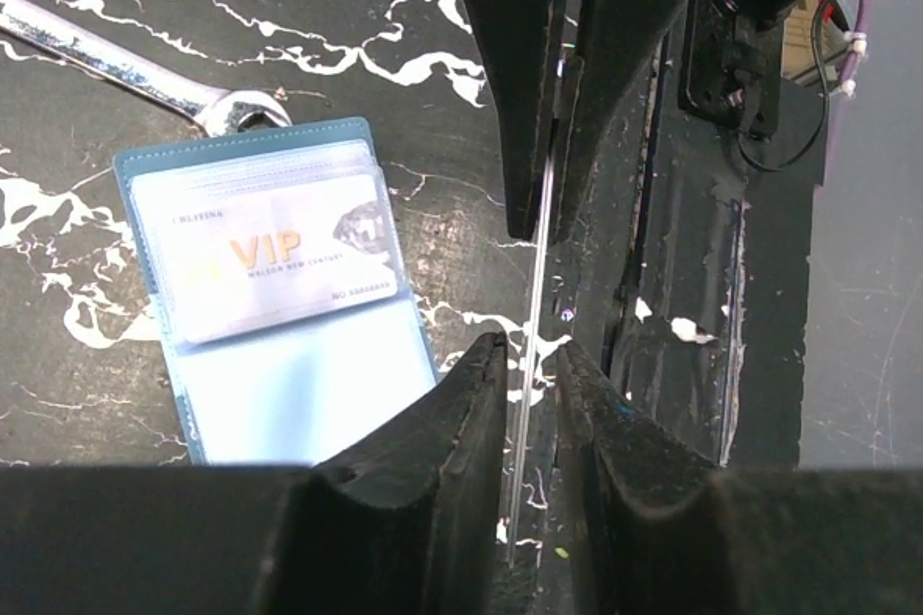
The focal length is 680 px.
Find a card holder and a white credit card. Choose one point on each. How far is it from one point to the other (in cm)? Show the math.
Card holder: pixel (260, 206), depth ≈ 27.4 cm
White credit card: pixel (272, 256), depth ≈ 27.4 cm
Offset in the image plane ≈ 2.1 cm
Depth offset = 27.4 - 27.4 = 0.0 cm
Distance = sqrt(offset in the image plane^2 + depth offset^2) = sqrt(2.1^2 + 0.0^2) = 2.1 cm
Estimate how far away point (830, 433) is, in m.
0.40
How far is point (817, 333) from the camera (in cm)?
41.3
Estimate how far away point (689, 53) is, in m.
0.41
